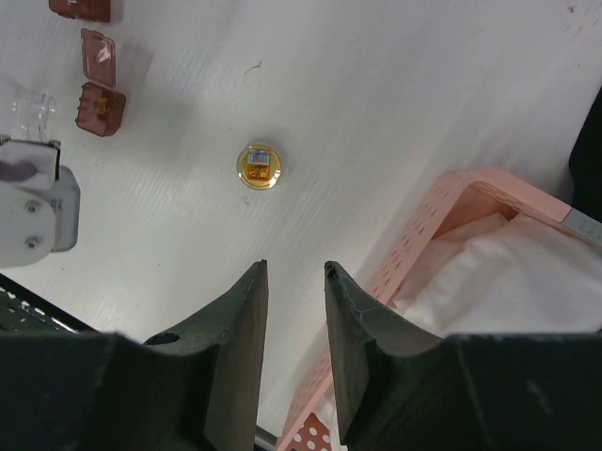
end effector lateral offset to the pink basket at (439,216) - 0.09 meters to the right
